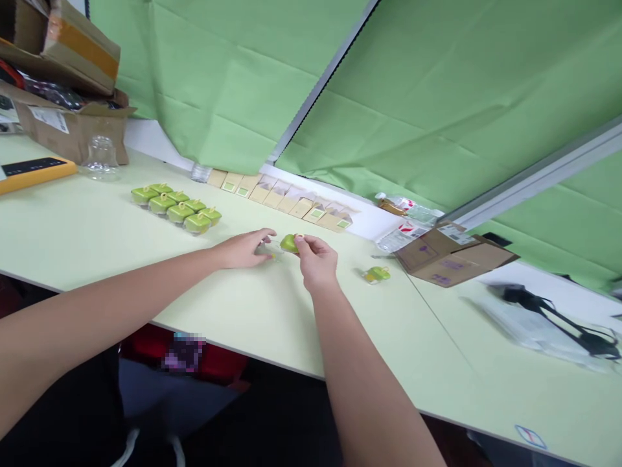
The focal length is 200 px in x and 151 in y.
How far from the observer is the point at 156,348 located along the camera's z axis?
1.179ft

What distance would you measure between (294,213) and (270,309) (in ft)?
1.525

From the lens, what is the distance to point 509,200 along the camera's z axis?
900mm

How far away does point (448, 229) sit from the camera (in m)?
0.792

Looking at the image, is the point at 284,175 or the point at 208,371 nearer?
the point at 208,371

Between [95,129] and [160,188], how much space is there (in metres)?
0.217

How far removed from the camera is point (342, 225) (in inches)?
30.36

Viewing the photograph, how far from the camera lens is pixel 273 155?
68.3 centimetres

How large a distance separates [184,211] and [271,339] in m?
0.333

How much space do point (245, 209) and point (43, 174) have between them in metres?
0.448

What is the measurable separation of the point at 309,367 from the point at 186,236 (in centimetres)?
33.9

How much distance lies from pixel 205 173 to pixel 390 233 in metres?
0.700

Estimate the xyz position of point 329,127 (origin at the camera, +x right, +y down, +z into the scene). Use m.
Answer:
(0.051, -0.433, 0.665)

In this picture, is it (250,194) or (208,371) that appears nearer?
(208,371)

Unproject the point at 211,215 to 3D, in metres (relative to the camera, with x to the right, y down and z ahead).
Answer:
(-0.213, -0.052, 0.403)

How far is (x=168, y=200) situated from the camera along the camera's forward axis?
36.4 centimetres

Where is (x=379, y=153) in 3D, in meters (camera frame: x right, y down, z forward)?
(0.208, -0.345, 0.748)

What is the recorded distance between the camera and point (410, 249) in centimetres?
83.2

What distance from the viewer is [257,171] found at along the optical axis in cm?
59.8

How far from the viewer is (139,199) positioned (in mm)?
340

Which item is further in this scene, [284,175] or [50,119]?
[284,175]
